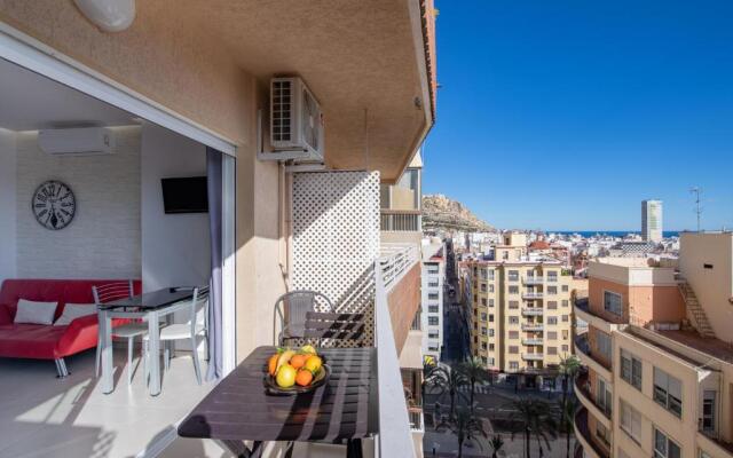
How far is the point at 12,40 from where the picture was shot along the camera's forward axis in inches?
55.9

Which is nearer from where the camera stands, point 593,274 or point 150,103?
point 150,103

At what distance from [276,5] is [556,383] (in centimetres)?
3469

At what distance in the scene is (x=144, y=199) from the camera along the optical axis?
4.64 metres

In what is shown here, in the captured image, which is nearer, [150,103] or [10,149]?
[150,103]

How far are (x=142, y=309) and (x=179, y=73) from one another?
6.88 feet

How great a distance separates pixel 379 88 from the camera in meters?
3.90

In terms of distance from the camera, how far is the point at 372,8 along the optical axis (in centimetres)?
246

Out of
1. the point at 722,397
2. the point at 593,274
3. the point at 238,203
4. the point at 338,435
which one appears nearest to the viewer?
the point at 338,435

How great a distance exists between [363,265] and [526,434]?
65.4 ft

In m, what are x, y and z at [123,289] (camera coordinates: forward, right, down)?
(4.67, -3.20, 0.79)

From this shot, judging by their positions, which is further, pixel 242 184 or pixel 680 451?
pixel 680 451

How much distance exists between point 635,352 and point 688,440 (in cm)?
229

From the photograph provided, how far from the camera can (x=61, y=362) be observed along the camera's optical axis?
3641 millimetres

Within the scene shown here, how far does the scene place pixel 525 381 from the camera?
3006 centimetres

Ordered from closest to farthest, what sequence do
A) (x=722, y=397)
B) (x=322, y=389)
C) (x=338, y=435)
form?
(x=338, y=435), (x=322, y=389), (x=722, y=397)

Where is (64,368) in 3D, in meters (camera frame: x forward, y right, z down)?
(3.67, -3.11, 1.43)

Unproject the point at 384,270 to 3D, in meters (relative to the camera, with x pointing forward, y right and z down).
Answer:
(4.55, 0.23, 0.54)

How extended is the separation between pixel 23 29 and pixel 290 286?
3654 millimetres

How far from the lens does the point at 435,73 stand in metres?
3.85

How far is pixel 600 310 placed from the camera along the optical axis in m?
13.1

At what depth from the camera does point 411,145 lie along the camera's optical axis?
6352 mm

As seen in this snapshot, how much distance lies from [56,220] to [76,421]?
340 centimetres
